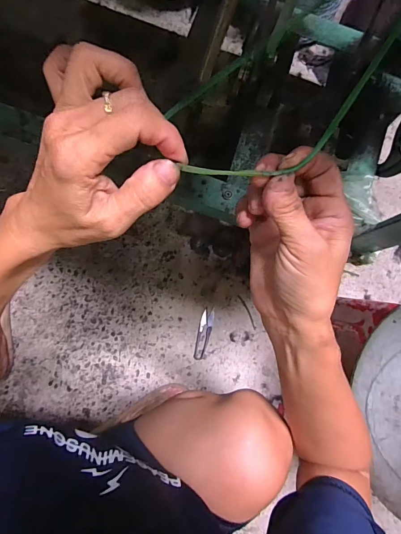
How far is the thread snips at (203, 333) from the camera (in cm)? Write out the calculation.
Endpoints: (210, 310), (197, 360)
Physical span ≈ 10.2 cm
Span in the image = sqrt((210 - 197)^2 + (360 - 310)^2) = 52 px
Focal length ≈ 350 px
Depth = focal length * physical span / span in the image = 350 * 10.2 / 52 = 68.7 cm
